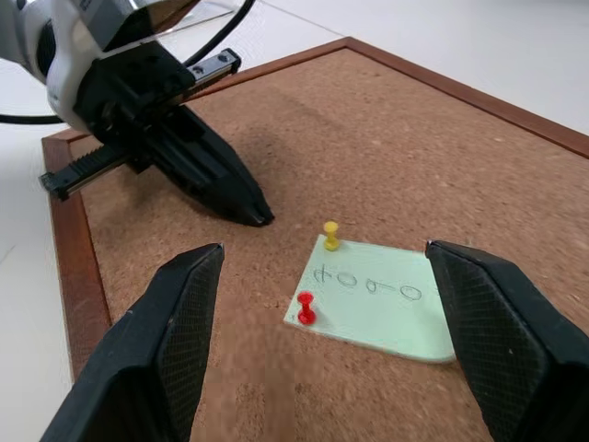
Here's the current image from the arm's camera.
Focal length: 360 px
Q: What is the depth value of the surface at <124, 64>? A rough figure will do. Write numbers in words.
A: seven inches
Q: how far the surface at <557, 234> from the surface at <86, 98>
A rough figure will do. Write numbers in words.
A: nine inches
Q: Range to the surface at <86, 98>? A rough figure will do. Write numbers in words.
A: seven inches
Q: quick check: the surface at <557, 234> or the surface at <492, 350> closer to cam?
A: the surface at <492, 350>
Q: If I'm looking through this camera, how far away is the surface at <368, 121>? A rough figure will do. Write numbers in words.
A: ten inches
